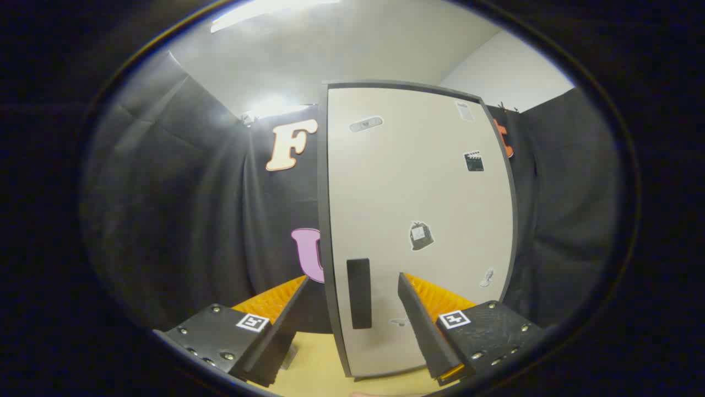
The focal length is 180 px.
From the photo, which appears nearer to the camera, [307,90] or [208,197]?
[208,197]

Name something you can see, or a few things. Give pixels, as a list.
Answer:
- pale yellow wooden counter (314,364)
- long strip light (264,8)
- plain white room wall (513,69)

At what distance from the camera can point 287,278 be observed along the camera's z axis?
746mm

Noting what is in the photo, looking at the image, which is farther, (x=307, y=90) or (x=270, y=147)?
(x=307, y=90)

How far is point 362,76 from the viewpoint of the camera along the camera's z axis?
1.33 metres

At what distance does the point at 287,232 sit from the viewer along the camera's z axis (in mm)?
792

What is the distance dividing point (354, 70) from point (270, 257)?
73.18 inches

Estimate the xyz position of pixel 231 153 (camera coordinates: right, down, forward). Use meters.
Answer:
(-0.669, -0.320, 0.749)

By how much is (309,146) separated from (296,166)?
0.473 feet

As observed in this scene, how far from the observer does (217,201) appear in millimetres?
662

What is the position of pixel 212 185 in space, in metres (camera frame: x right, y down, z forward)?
(-0.674, -0.108, 0.637)

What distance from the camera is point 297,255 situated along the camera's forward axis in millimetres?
772

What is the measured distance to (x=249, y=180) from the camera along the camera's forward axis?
2.713ft

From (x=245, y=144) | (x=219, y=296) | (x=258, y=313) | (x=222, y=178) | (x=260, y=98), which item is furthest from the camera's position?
(x=260, y=98)

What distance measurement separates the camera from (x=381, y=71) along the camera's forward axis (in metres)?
1.29

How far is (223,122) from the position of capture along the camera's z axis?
26.15 inches

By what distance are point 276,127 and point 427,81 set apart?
1678 mm

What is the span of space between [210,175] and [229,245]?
0.40 metres
